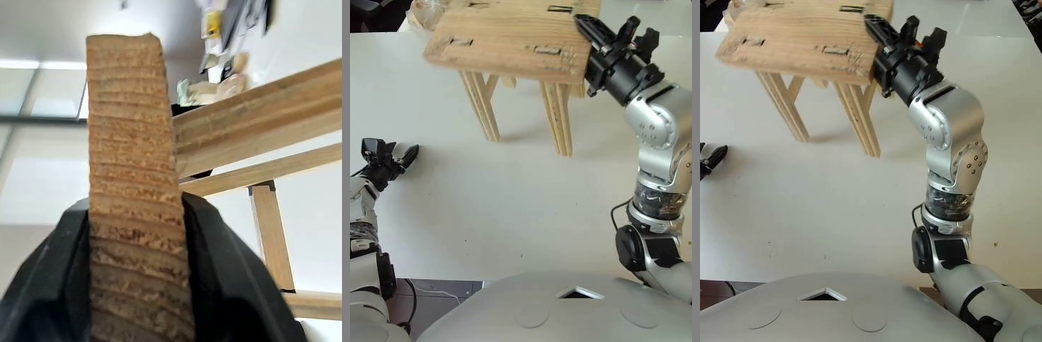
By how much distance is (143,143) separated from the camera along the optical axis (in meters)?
0.081

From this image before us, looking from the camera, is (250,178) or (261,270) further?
(250,178)

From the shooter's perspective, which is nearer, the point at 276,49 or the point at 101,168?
the point at 101,168

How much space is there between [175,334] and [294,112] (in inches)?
3.72

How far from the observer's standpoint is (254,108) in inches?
3.89

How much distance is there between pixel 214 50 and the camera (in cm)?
91.0

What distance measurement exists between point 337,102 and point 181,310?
0.103 metres

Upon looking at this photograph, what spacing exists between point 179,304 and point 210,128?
0.068 m

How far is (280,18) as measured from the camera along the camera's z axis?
1.642ft

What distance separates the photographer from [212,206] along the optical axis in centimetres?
7.7

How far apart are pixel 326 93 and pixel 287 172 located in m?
0.089

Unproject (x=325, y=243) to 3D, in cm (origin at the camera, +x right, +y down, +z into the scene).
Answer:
(22.1, 10.5, 33.8)

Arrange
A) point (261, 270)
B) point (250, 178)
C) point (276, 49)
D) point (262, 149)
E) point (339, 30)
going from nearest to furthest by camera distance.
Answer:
1. point (261, 270)
2. point (262, 149)
3. point (250, 178)
4. point (339, 30)
5. point (276, 49)

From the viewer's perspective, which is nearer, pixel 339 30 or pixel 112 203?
pixel 112 203

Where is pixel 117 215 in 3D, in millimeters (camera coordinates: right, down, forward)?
(-17, 15, 71)

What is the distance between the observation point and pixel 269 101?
0.326ft

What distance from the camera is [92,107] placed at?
0.086 meters

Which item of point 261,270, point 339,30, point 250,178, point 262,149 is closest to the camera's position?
point 261,270

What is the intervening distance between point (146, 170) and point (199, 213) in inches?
0.91

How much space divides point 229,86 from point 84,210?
0.708 meters

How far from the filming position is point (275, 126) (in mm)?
100

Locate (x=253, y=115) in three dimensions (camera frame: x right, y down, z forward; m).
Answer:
(0.034, -0.023, 0.098)

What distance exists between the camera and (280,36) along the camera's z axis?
49.4cm
